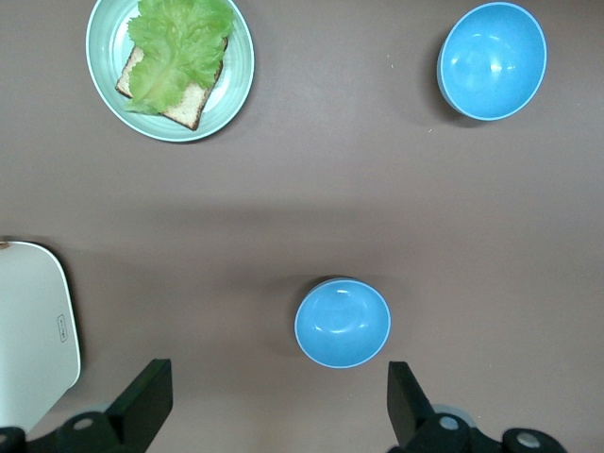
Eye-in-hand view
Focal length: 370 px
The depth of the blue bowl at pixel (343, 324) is 0.56 m.
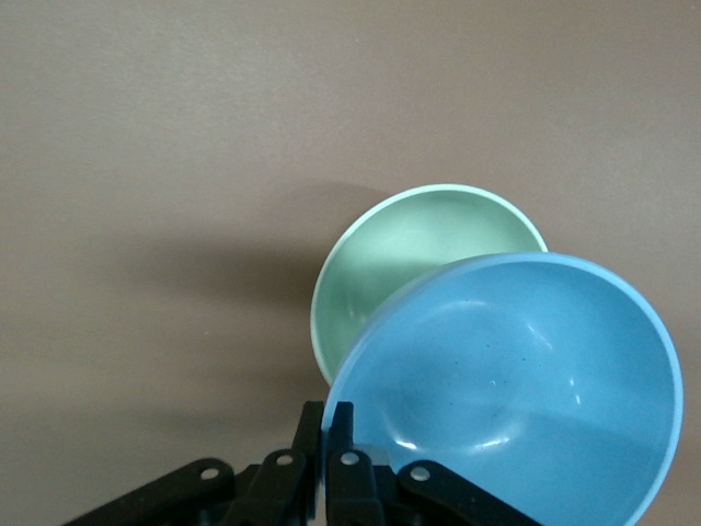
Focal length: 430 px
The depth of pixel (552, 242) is 0.28 m.
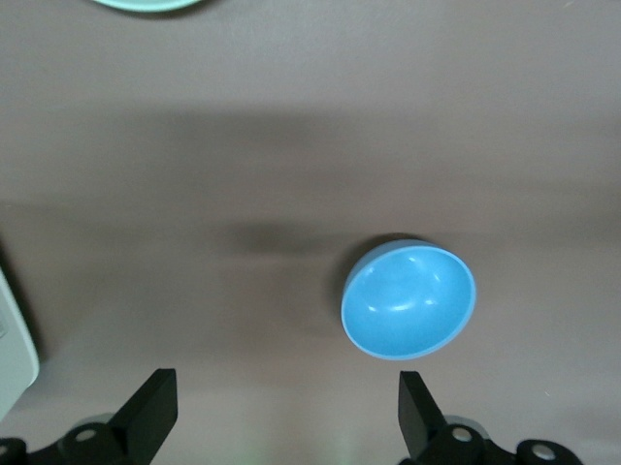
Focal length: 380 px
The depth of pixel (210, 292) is 0.40 m.
